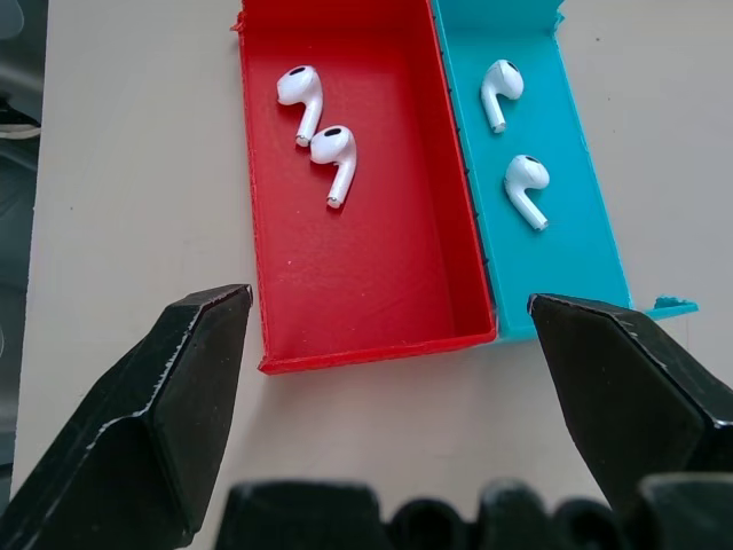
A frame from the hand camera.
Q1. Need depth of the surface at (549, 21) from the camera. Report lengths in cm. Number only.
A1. 21

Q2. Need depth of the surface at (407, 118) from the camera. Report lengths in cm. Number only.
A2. 19

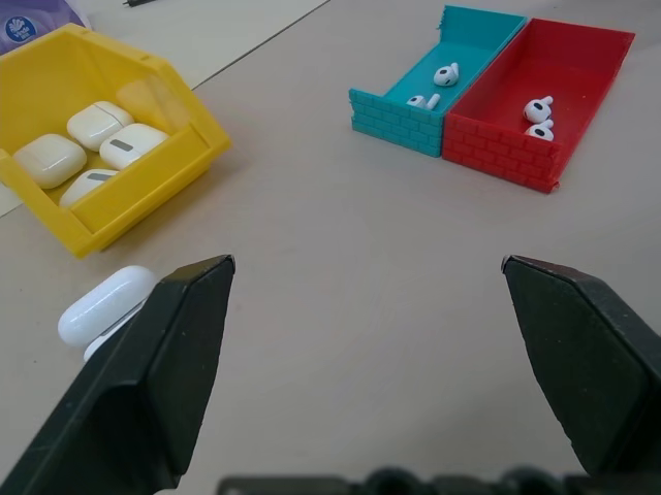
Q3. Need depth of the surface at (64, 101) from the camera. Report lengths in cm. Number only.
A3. 31

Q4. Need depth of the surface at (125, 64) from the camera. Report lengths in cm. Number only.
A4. 27

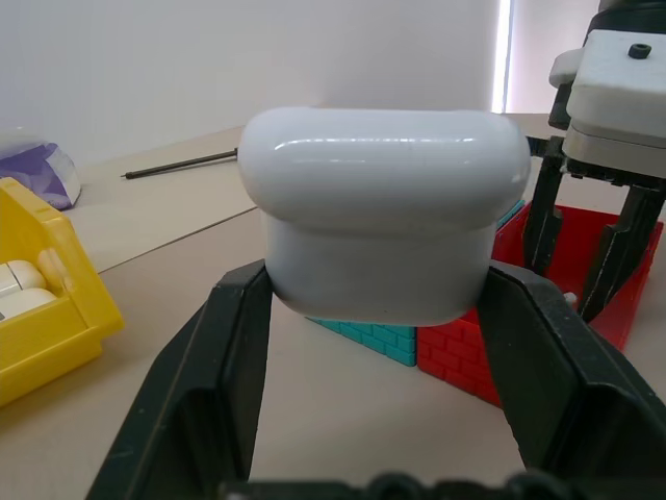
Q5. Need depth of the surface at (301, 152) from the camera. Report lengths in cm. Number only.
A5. 7

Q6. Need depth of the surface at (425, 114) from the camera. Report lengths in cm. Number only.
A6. 7

